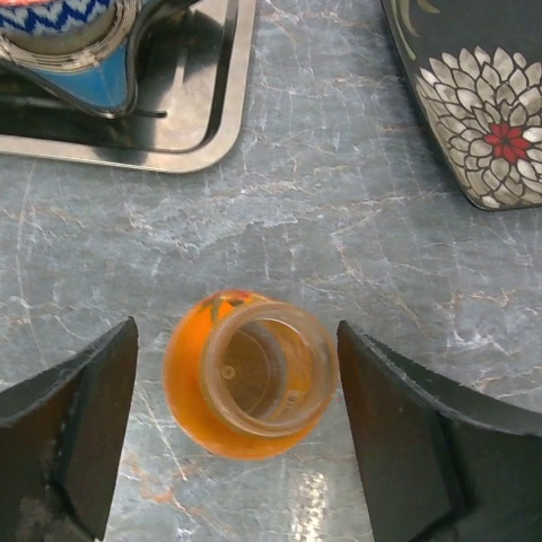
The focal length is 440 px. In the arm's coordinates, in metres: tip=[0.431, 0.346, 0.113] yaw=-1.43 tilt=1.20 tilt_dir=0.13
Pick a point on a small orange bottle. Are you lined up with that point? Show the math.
Small orange bottle: at (254, 349)
Going straight down, the gripper lands at: (238, 333)
Error right in the image ~ 0.005 m
Error up in the image ~ -0.007 m
Image right, in the arm's axes = (cos(yaw), sin(yaw)) = (cos(-1.43), sin(-1.43)) = (0.140, -0.990)
Image up, in the arm's axes = (-sin(yaw), cos(yaw)) = (0.990, 0.140)
Move = error right * image right + error up * image up = 0.005 * (0.140, -0.990) + (-0.007) * (0.990, 0.140) = (-0.006, -0.006) m
New position = tip + move = (0.431, 0.346) + (-0.006, -0.006) = (0.425, 0.340) m
Length of the move = sqrt((-0.006)**2 + (-0.006)**2) = 0.008 m
Lined up (within 0.02 m)? 0.008 < 0.02, so yes
